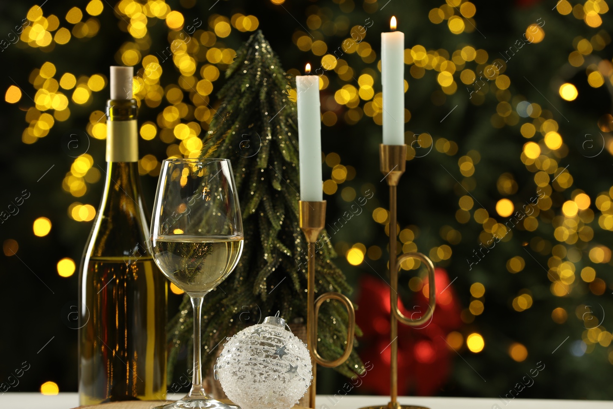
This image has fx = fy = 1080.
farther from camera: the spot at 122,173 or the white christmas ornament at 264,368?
The spot at 122,173
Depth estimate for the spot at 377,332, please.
Approx. 158.3 cm
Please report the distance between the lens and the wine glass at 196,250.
Approx. 95.1 cm
